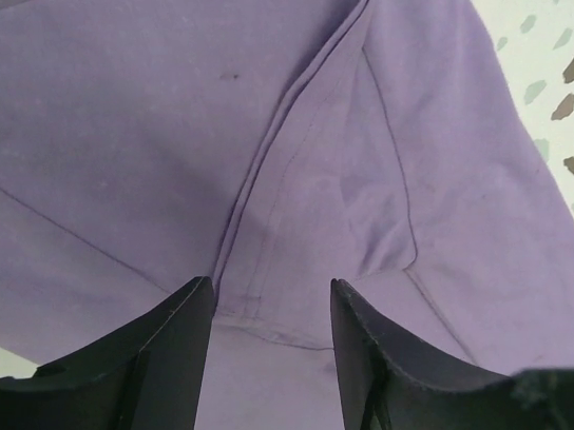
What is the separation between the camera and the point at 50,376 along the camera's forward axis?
6.6 centimetres

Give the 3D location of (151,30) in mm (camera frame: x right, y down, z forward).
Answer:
(-53, -73, 162)

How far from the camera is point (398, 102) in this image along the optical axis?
0.206 metres

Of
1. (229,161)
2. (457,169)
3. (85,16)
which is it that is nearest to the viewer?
(85,16)

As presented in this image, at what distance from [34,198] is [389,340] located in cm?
14.9

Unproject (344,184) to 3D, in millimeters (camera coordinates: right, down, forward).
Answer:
(29, -15, 208)

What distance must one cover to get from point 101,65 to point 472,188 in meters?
0.197

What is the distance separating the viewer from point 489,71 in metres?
0.218

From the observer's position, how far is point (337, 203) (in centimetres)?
21.0

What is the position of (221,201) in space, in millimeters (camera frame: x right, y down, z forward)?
(-30, -6, 190)

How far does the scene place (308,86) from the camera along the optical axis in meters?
0.188

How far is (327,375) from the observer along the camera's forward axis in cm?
23.7

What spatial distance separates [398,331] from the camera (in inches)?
3.69

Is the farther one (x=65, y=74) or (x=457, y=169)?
(x=457, y=169)

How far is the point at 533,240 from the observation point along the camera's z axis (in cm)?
26.1

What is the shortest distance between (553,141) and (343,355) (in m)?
0.219

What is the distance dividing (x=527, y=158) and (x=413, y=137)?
0.081 metres

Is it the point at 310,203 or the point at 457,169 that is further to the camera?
the point at 457,169

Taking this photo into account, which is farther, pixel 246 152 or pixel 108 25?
pixel 246 152

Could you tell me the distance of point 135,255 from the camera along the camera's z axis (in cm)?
18.3

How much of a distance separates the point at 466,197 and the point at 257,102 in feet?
0.438

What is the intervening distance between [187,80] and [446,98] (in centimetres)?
13.3

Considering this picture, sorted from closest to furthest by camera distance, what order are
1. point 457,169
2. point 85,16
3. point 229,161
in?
point 85,16 < point 229,161 < point 457,169
